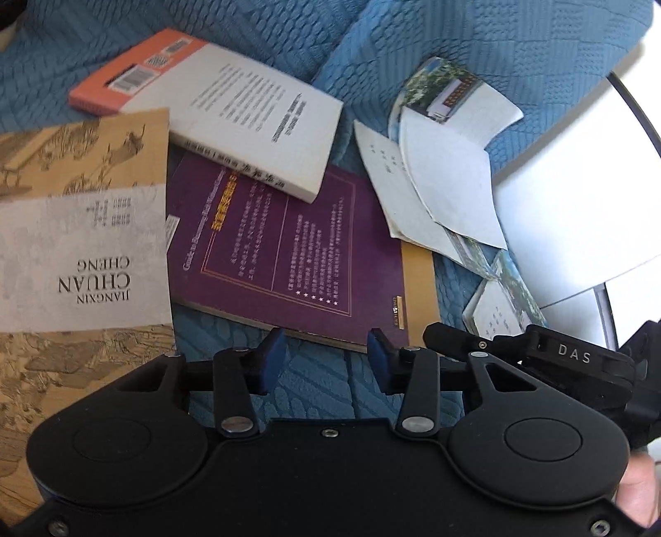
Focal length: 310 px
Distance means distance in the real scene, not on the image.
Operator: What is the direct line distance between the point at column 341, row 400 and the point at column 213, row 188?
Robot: 14.9 centimeters
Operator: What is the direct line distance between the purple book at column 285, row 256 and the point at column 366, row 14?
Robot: 23.6 centimeters
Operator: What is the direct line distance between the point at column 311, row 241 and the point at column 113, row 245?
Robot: 11.9 centimeters
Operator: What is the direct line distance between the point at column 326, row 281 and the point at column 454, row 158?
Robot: 28.6 centimeters
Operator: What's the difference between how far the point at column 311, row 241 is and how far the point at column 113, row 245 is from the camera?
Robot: 7.7 centimeters
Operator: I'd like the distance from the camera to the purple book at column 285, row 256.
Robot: 18.6 centimeters
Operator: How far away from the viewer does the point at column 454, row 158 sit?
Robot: 36.9 centimeters
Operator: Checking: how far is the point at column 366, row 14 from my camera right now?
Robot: 21.7 centimeters
